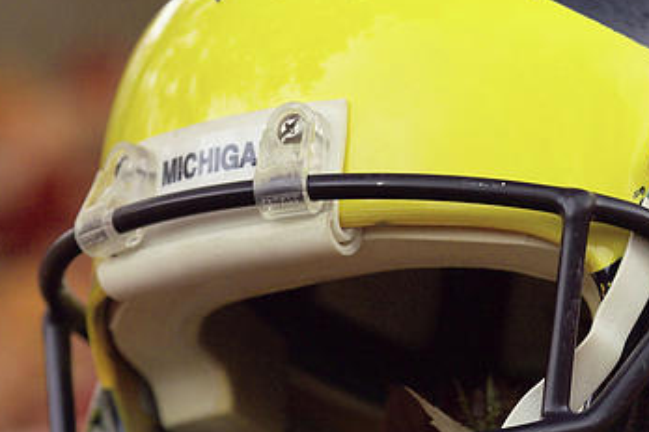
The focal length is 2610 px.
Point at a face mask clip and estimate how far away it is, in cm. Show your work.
Location: (112, 196)
Edges: (90, 256), (140, 146)
Apparent size = √((140 − 90)² + (256 − 146)²) = 121 px
Physical size ≈ 4.0 cm
Depth = focal length × physical size / apparent size = 2610 × 4.0 / 121 = 86.3 cm
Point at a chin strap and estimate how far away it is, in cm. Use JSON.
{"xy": [642, 263], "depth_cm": 82.0}
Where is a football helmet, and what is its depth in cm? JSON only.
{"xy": [448, 250], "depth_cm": 82.5}
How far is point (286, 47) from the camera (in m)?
0.84
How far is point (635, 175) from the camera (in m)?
0.83
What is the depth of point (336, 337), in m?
1.03
